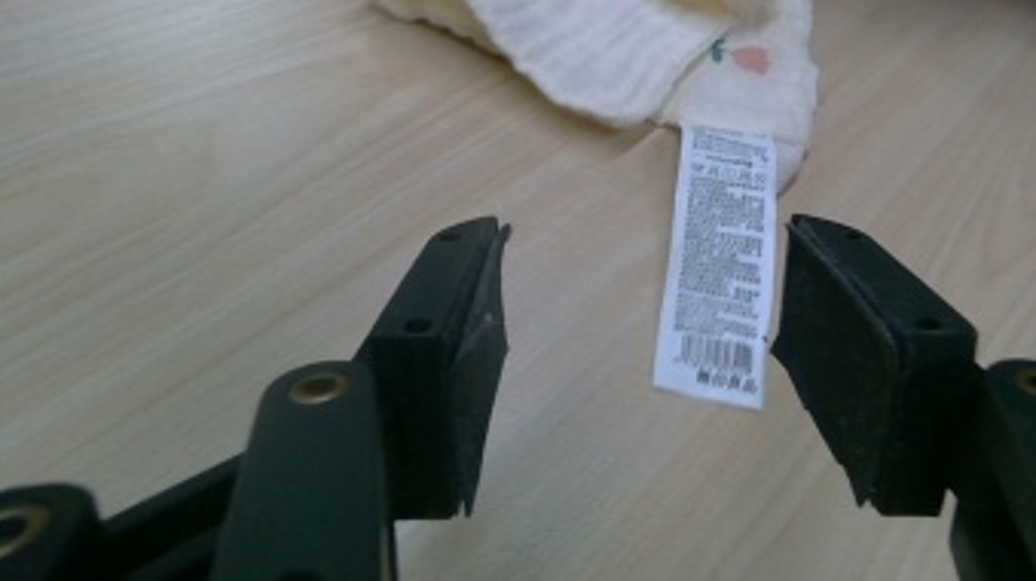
camera fixed. does the white care label at 716,298 move left or right to get centred horizontally?
Left
if the fingers only open to 40 mm, is the white care label at 716,298 too wide for them?
No
